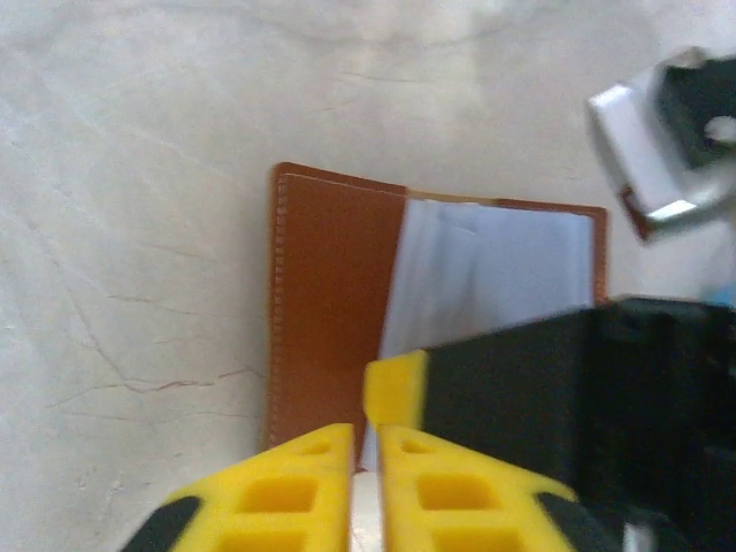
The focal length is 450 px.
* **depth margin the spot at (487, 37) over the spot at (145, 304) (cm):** 6
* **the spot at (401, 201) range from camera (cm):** 17
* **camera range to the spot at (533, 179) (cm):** 21
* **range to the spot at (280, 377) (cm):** 15
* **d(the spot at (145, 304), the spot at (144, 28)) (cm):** 8
